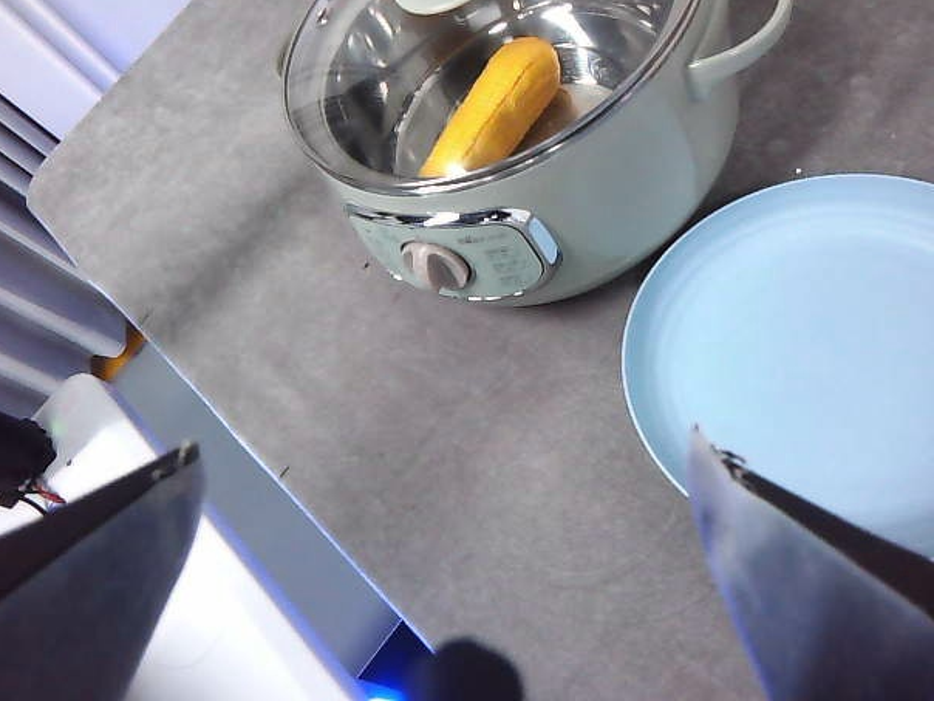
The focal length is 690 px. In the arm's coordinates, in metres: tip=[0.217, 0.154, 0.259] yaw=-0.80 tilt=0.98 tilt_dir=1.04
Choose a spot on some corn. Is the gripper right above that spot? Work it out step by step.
Corn: pixel (490, 106)
Spot straight below the gripper: (636, 649)
Gap right in the picture ≈ -0.033 m
Gap up in the picture ≈ 0.277 m
Picture right, in the arm's axes = (cos(yaw), sin(yaw)) = (cos(-0.80), sin(-0.80)) = (0.697, -0.717)
Picture up, in the arm's axes = (-sin(yaw), cos(yaw)) = (0.717, 0.697)
Move = gap right × picture right + gap up × picture up = -0.033 × (0.697, -0.717) + 0.277 × (0.717, 0.697) = (0.176, 0.217) m
Target = tip + move = (0.217, 0.154) + (0.176, 0.217) = (0.393, 0.371) m
Length of the move = √(0.176² + 0.217²) = 0.279 m
Lined up (within 0.02 m)? 0.279 ≥ 0.02, so no
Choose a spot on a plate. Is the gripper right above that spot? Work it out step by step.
Plate: pixel (812, 347)
Spot straight below the gripper: (636, 649)
Gap right in the picture ≈ 0.109 m
Gap up in the picture ≈ 0.134 m
Picture right, in the arm's axes = (cos(yaw), sin(yaw)) = (cos(-0.80), sin(-0.80)) = (0.697, -0.717)
Picture up, in the arm's axes = (-sin(yaw), cos(yaw)) = (0.717, 0.697)
Move = gap right × picture right + gap up × picture up = 0.109 × (0.697, -0.717) + 0.134 × (0.717, 0.697) = (0.172, 0.015) m
Target = tip + move = (0.217, 0.154) + (0.172, 0.015) = (0.389, 0.169) m
Length of the move = √(0.172² + 0.015²) = 0.173 m
Lined up (within 0.02 m)? 0.173 ≥ 0.02, so no
